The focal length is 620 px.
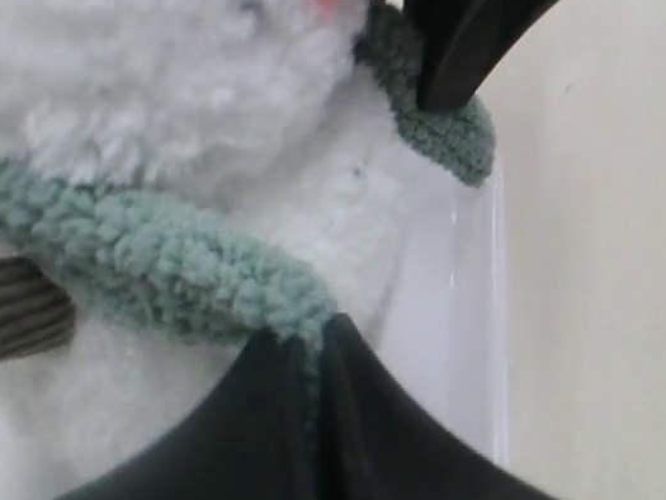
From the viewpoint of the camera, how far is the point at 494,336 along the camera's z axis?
0.265m

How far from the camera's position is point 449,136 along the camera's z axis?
0.222 metres

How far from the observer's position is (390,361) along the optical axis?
0.843 ft

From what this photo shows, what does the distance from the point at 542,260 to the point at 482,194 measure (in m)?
0.042

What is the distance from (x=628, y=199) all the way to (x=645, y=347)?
79 millimetres

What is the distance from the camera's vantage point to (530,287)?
0.281 metres

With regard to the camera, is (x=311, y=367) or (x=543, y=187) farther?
(x=543, y=187)

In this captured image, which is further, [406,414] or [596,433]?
[596,433]

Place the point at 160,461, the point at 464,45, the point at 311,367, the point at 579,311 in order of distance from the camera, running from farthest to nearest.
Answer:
the point at 579,311
the point at 464,45
the point at 311,367
the point at 160,461

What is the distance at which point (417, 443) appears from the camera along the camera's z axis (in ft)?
0.241

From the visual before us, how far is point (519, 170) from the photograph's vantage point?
0.317 meters

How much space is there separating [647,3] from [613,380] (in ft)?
0.885

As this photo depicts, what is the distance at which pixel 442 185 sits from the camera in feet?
1.008

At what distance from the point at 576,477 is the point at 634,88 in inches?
8.91

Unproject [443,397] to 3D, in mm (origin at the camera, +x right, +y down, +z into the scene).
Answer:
(43, 58, 250)

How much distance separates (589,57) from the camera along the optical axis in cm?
36.9

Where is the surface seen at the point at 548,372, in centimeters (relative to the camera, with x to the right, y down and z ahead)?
(8.7, 4.9, 26.1)

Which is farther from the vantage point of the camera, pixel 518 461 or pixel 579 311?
pixel 579 311

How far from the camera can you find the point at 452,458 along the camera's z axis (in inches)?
2.76

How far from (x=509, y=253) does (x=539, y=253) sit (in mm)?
14

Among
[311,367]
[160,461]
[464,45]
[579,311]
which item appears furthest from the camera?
[579,311]

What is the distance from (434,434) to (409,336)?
18.8cm

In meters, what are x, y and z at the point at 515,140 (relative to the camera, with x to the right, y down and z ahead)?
(0.095, -0.058, 0.329)
